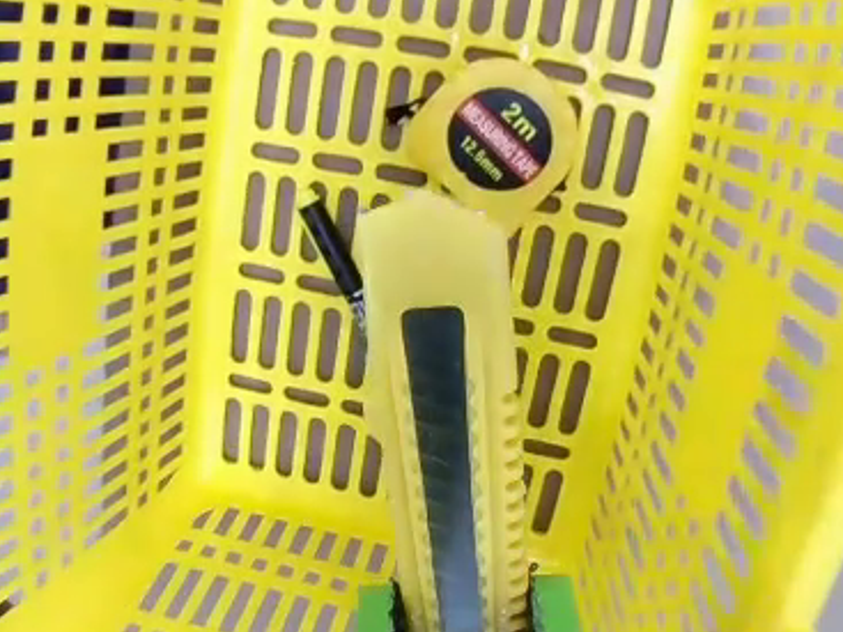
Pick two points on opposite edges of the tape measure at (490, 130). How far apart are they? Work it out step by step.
Real span ≈ 5.6 cm
Edge pixels: (444, 86), (552, 189)
Span in the image = √((552 − 444)² + (189 − 86)²) = 149 px
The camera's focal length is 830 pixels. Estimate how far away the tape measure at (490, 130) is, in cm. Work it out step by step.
Distance = focal length × real span / span in the image = 830 × 5.6 / 149 = 31.2 cm
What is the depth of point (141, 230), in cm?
30.1
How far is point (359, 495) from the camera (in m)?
0.39
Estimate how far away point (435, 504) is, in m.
0.12
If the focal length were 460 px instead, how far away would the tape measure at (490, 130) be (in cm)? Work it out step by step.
Distance = focal length × real span / span in the image = 460 × 5.6 / 149 = 17.3 cm
